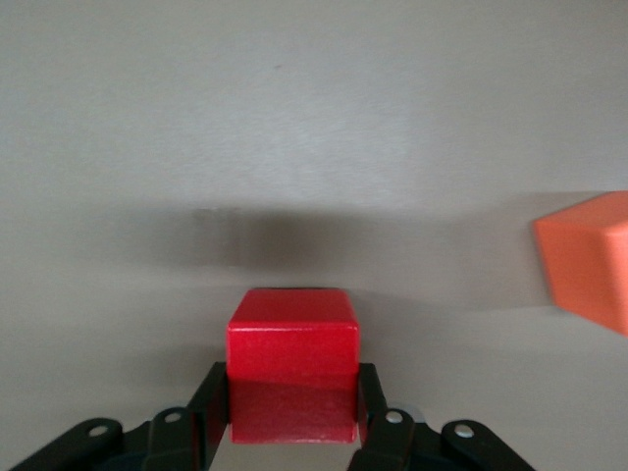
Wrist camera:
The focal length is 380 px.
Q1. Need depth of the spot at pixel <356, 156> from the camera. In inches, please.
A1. About 7.1 in.

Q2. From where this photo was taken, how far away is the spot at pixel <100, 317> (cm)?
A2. It's roughly 18.5 cm from the lens.

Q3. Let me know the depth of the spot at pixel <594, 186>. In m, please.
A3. It's 0.189 m away.

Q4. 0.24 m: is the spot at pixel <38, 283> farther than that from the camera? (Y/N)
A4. N

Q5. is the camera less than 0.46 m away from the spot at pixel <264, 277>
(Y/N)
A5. Y

